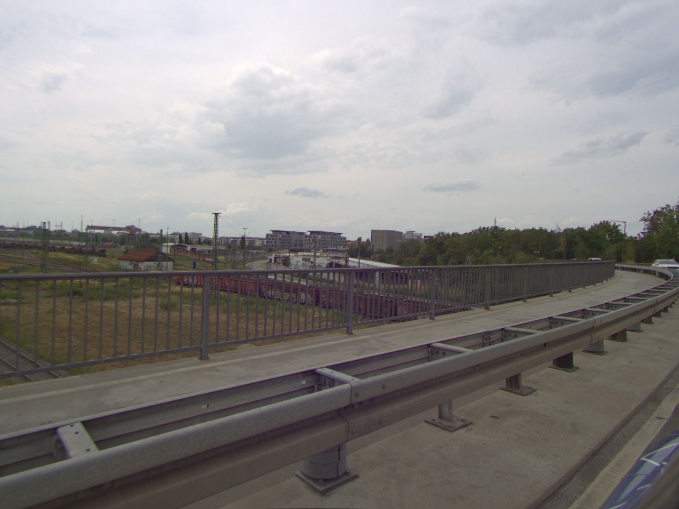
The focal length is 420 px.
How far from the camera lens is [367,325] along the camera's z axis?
51.0 meters

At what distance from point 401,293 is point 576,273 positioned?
35.0ft

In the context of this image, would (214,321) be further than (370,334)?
Yes

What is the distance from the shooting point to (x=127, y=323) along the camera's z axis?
4675cm

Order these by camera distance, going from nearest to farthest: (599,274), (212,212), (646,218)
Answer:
(599,274) < (212,212) < (646,218)

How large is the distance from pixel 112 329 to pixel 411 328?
33.0 metres

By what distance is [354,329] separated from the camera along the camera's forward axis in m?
48.4

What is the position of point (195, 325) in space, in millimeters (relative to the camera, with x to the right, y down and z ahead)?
(-16422, 7789, 47184)

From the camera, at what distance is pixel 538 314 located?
923 cm

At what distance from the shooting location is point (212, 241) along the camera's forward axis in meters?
67.3

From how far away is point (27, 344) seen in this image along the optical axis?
120 ft

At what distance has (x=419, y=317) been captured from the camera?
8.15 m

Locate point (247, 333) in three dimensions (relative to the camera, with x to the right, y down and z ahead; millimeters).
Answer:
(-9878, 8115, 44768)

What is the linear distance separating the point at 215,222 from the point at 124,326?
2569cm

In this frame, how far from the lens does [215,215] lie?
67.6 m

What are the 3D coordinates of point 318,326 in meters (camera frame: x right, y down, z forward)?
(-2.47, 8.18, 49.57)

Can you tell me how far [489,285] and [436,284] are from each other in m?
2.34

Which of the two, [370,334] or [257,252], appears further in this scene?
[257,252]

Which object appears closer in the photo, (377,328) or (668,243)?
(377,328)

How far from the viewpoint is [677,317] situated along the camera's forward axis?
9.91 metres

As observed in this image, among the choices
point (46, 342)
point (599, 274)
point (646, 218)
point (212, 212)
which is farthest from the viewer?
point (646, 218)

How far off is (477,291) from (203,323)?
43.9 metres

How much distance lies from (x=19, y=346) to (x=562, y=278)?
4295 cm
